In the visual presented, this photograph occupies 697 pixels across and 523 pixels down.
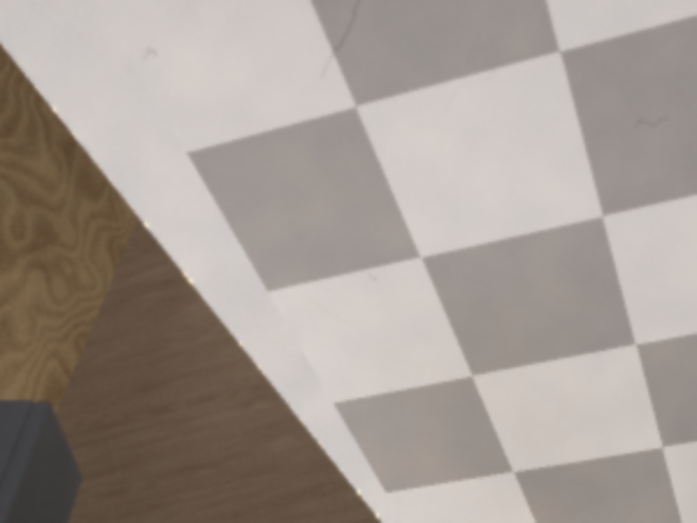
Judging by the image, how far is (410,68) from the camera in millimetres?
163

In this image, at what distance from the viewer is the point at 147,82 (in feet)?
0.558

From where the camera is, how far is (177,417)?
58.06 inches

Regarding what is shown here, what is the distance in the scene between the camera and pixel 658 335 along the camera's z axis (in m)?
0.199

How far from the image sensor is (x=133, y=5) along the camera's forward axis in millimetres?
161

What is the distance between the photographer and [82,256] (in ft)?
2.480
